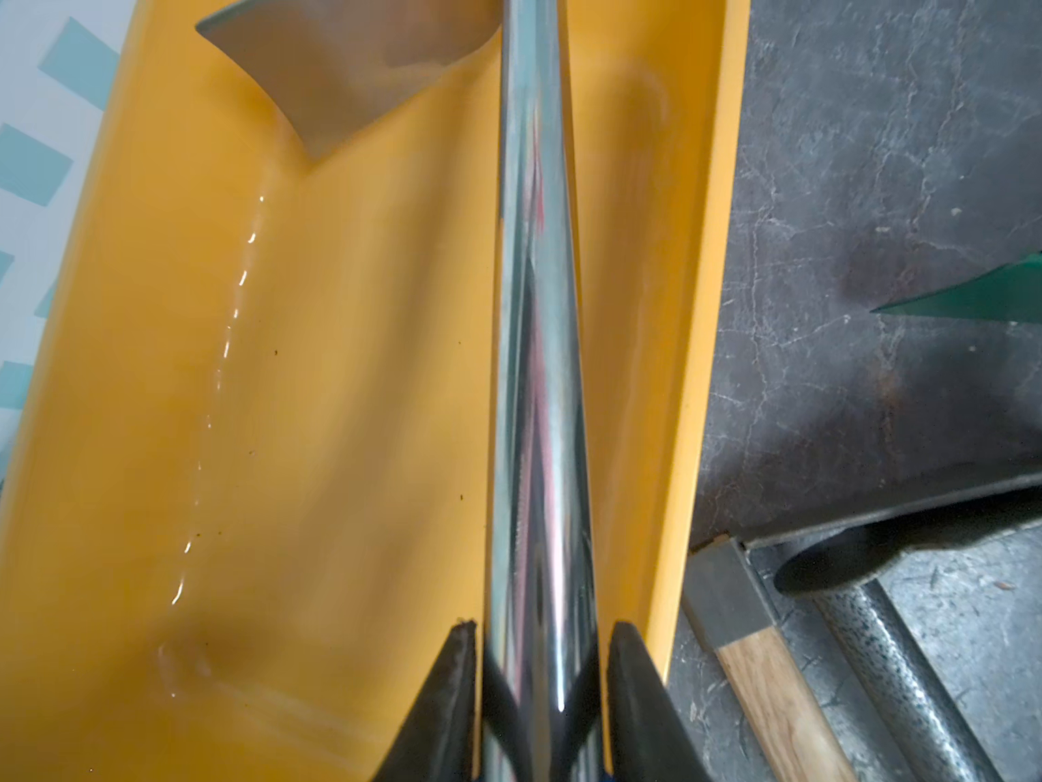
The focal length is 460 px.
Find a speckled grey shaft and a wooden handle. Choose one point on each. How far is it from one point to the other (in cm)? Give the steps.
Speckled grey shaft: pixel (950, 763), depth: about 14.2 cm
Wooden handle: pixel (805, 755), depth: about 15.4 cm
Offset in the image plane: about 3.9 cm
Depth offset = 15.4 - 14.2 = 1.2 cm
Distance = sqrt(offset in the image plane^2 + depth offset^2) = sqrt(3.9^2 + 1.2^2) = 4.1 cm
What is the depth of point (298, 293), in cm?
24.1
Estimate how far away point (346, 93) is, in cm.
22.4
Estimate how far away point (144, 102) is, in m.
0.194
